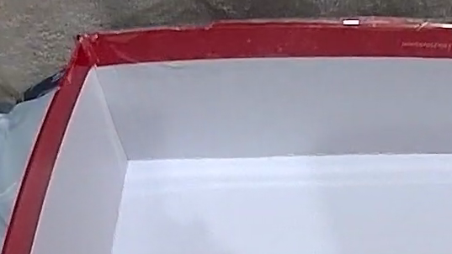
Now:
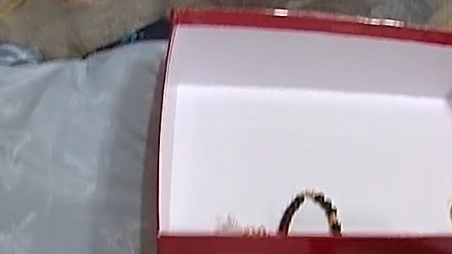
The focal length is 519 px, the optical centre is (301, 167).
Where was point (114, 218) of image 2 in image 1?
out of view
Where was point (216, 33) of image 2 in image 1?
[169, 73]
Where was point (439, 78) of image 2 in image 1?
out of view
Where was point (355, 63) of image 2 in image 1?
out of view
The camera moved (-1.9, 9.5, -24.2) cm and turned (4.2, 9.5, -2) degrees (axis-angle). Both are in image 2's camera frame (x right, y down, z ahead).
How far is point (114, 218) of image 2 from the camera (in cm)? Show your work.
In image 1: out of view, so can't triangulate
Depth: about 40.1 cm
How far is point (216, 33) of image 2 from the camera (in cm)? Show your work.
In image 1: (169, 73)
Lens distortion: too large to triangulate
Depth: about 46.5 cm
